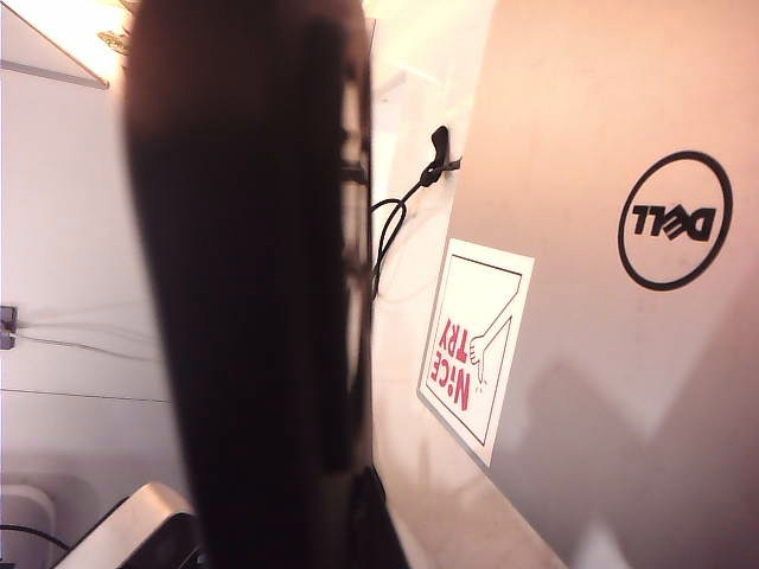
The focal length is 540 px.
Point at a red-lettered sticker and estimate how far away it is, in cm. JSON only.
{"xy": [474, 349], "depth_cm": 25.6}
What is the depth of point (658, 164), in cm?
16.2
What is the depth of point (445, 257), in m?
0.306
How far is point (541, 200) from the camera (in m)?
0.220
